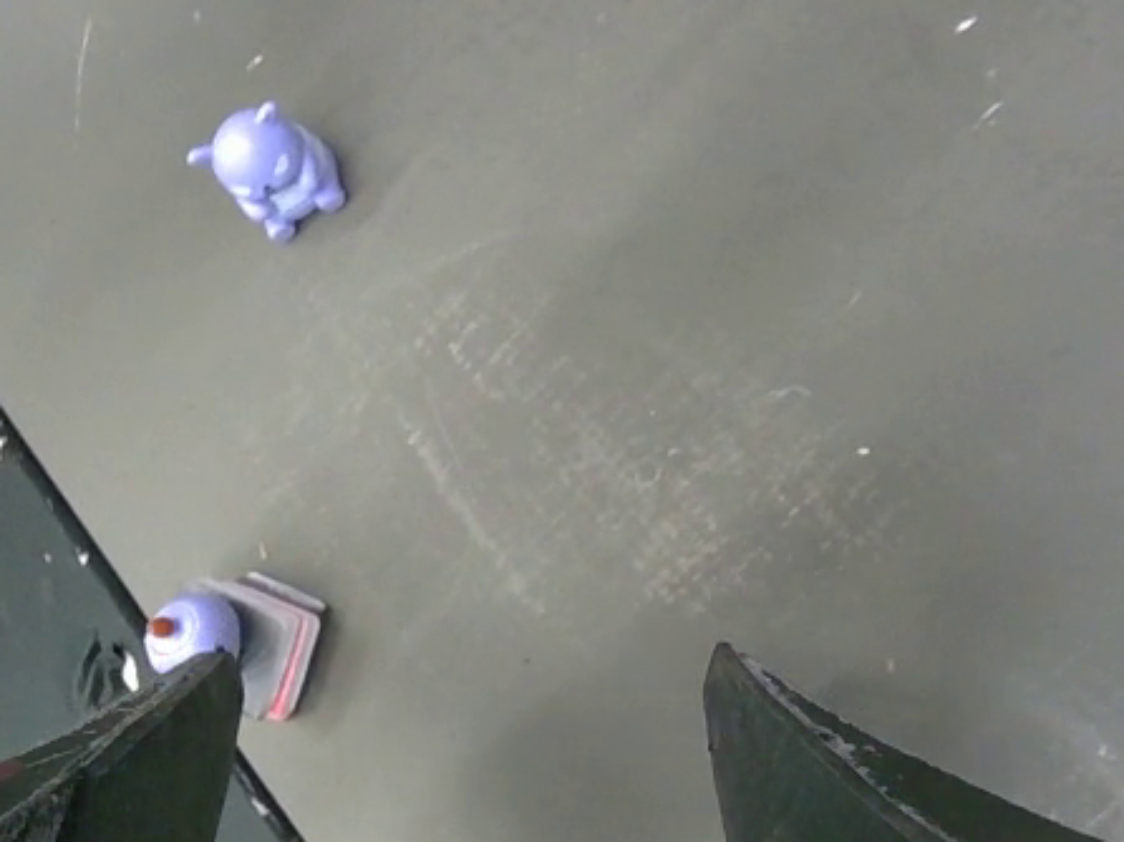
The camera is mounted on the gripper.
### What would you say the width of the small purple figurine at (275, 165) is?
Roughly 2.5 centimetres.

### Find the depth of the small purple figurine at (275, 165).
Around 18.9 centimetres.

